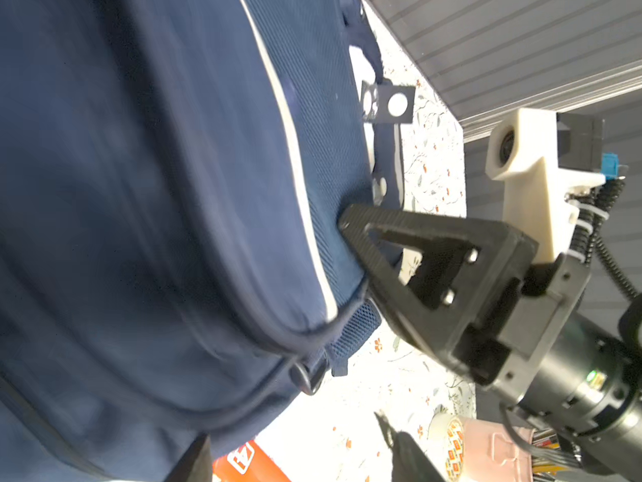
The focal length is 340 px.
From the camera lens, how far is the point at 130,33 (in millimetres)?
83

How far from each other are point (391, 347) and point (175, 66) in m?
0.431

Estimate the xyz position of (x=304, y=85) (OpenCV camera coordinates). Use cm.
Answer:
(-0.8, -6.4, 15.5)

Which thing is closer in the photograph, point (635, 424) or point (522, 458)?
point (635, 424)

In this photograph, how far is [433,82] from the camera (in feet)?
2.387

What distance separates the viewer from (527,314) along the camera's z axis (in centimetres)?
14.7

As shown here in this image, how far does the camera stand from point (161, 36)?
8.5 centimetres

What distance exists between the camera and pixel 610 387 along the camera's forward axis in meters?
0.166

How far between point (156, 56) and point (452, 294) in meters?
0.143

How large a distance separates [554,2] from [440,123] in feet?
0.729

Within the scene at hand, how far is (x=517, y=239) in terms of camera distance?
0.156m

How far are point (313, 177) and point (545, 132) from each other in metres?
0.124

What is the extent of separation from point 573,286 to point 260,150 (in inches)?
5.34

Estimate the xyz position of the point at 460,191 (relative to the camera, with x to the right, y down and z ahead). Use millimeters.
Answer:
(296, -98, 757)

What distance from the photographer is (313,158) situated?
0.158 metres

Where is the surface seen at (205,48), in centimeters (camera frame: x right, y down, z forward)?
(-3.2, -5.0, 9.5)

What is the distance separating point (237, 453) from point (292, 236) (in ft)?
0.647

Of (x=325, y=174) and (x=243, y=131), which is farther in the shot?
(x=325, y=174)

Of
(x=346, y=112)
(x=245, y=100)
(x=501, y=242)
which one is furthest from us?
(x=346, y=112)

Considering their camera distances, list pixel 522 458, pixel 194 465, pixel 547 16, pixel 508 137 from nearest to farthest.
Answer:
pixel 194 465 → pixel 508 137 → pixel 522 458 → pixel 547 16

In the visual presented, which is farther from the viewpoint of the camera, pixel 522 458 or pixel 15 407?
pixel 522 458

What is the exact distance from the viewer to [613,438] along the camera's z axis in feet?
0.543

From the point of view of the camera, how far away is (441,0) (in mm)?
555
